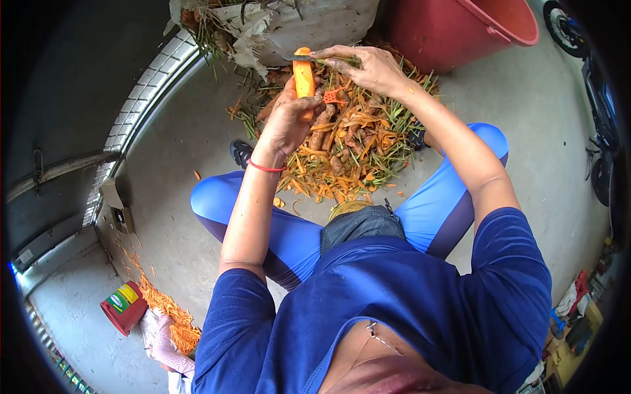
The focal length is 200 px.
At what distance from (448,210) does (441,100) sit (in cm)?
60.5

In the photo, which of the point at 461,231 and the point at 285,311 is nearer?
the point at 285,311

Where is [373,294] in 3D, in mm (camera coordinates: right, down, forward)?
(67, 115, 212)

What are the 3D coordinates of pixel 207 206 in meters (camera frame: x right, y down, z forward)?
(-0.201, 0.015, 0.335)

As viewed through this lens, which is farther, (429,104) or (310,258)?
(310,258)

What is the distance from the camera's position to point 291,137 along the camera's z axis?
29.6 cm

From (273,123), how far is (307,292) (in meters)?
0.237

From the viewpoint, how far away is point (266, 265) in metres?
0.427

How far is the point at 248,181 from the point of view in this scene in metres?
0.304

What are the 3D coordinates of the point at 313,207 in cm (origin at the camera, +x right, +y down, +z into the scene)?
(-1.5, 4.1, 87.7)

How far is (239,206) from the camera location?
310mm

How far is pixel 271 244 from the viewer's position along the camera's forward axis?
0.404 meters

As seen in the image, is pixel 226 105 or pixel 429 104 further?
pixel 226 105

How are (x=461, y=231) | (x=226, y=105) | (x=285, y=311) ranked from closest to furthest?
1. (x=285, y=311)
2. (x=461, y=231)
3. (x=226, y=105)

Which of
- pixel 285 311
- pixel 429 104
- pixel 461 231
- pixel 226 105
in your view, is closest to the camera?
pixel 285 311

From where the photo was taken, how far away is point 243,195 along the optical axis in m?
0.308

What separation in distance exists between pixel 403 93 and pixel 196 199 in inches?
16.06

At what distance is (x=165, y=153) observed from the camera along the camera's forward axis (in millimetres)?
891

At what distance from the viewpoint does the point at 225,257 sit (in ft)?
1.007

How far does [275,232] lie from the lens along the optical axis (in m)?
0.421

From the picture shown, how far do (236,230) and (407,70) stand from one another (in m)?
0.794

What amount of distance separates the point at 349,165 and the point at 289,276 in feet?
1.525

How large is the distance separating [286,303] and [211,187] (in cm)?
24.9
